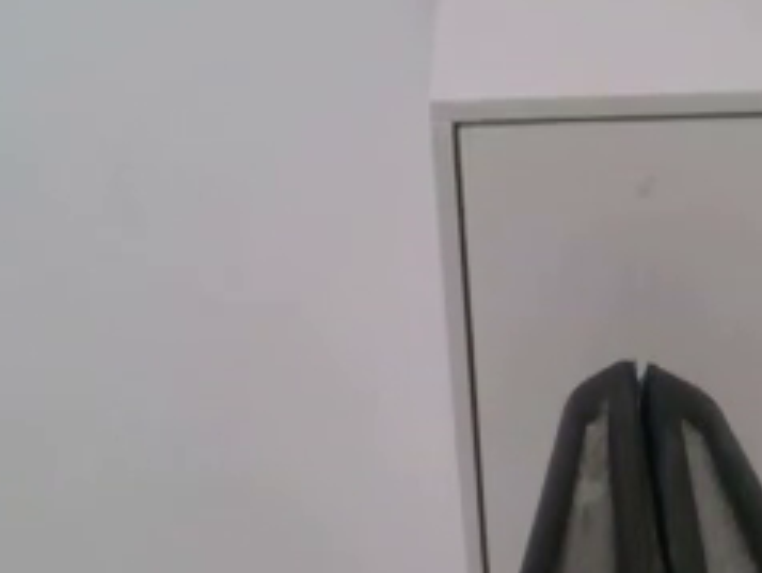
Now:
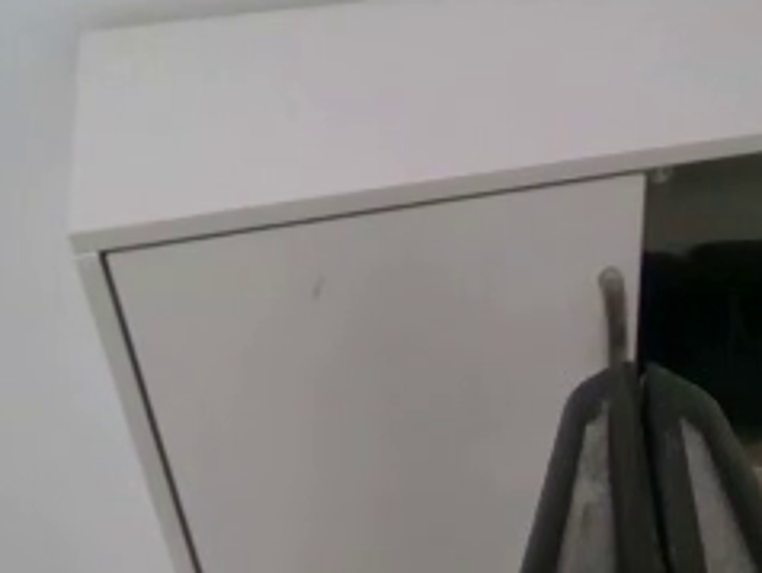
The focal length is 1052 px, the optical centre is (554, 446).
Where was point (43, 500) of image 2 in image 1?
[330, 390]
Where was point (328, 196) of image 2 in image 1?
[676, 95]
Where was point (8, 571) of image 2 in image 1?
[288, 451]
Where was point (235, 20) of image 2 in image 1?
out of view
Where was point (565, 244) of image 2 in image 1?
out of view
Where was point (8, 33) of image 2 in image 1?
out of view
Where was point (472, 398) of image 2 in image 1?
out of view
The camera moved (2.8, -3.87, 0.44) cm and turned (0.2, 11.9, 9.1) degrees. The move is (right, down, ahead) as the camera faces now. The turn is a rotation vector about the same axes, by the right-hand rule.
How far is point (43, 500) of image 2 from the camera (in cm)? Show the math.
Match in image 1: (330, 390)
Lens distortion: small
With the camera's turn undone = (330, 390) rotated by (-0.2, -11.9, -9.1) degrees = (82, 447)
Parallax in y = 447 - 500 = -53 px
Pixels from centre = 447 - 446 = 1 px
Depth = (focal length · move down - pixels from centre · move ahead) / parallax = (1052 · (-3.87) - 1 · 0.44) / (-53) = (-4071.24 - 0.44) / (-53) = -4071.68 / (-53) = 76.8 cm
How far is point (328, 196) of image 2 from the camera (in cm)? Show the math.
Match in image 1: (676, 95)
Lens distortion: small
With the camera's turn undone = (676, 95) rotated by (-0.2, -11.9, -9.1) degrees = (401, 101)
Parallax in y = 101 - 196 = -95 px
Pixels from centre = 101 - 446 = -345 px
Depth = (focal length · move down - pixels from centre · move ahead) / parallax = (1052 · (-3.87) - (-345) · 0.44) / (-95) = (-4071.24 - (-151.8)) / (-95) = -3919.44 / (-95) = 41.3 cm
